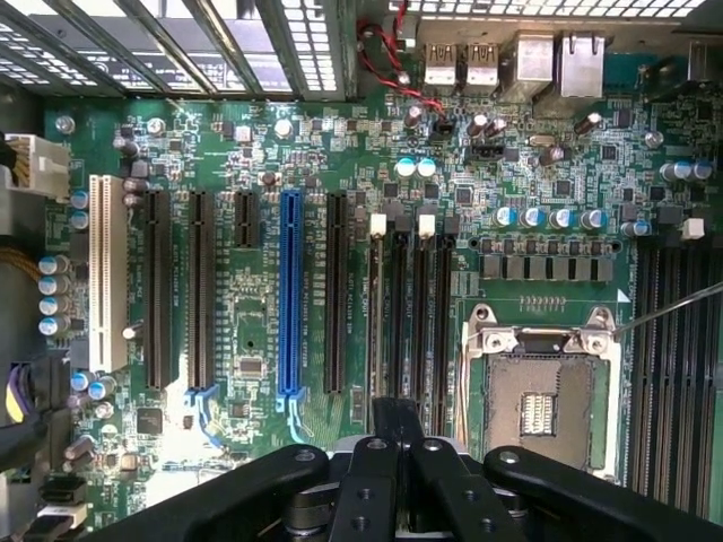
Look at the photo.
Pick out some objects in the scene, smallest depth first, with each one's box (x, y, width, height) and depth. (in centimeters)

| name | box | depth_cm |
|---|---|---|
| red cable | [357, 0, 87, 115] | 17.0 |
| white power connector | [0, 133, 70, 68] | 18.4 |
| white power connector | [37, 504, 51, 26] | 20.4 |
| green motherboard | [46, 93, 675, 435] | 20.6 |

